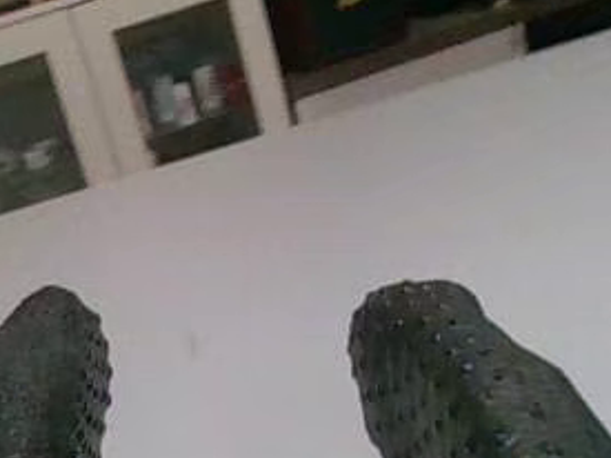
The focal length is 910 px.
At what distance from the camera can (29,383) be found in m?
0.074

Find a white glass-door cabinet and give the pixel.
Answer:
(76, 83)

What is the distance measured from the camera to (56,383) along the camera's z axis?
7.6 centimetres

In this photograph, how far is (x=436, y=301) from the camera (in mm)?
91

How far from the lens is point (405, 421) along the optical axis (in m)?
0.092
